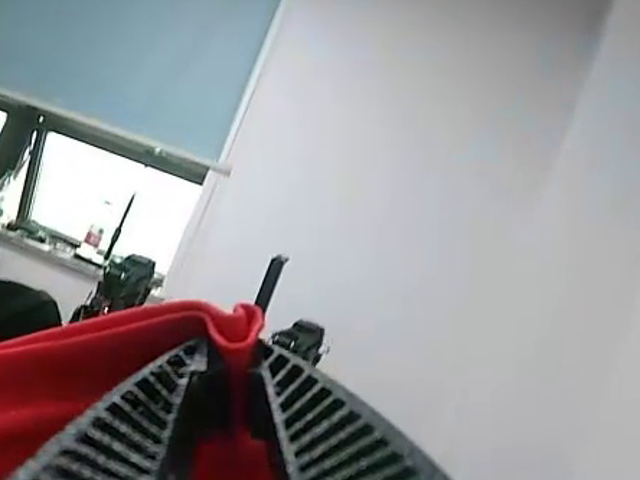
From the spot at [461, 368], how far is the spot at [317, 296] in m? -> 0.43 meters
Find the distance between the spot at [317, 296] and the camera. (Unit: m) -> 1.86 meters
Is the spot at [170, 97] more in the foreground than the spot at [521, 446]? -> no
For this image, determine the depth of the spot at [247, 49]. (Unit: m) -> 1.96 meters
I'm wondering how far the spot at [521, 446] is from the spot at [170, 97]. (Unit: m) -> 1.36 meters
